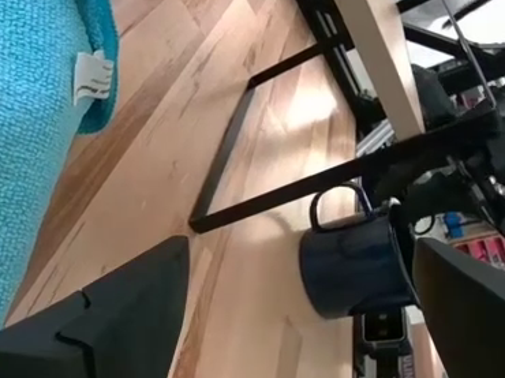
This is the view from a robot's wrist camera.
(1) Shifting the gripper to the camera's right: is that moving closer to the black mug at pixel <356, 249>?
(A) yes (B) no
Solution: A
(2) Would cropping away the right half of this picture keep the black mug at pixel <356, 249> in view?
(A) yes (B) no
Solution: B
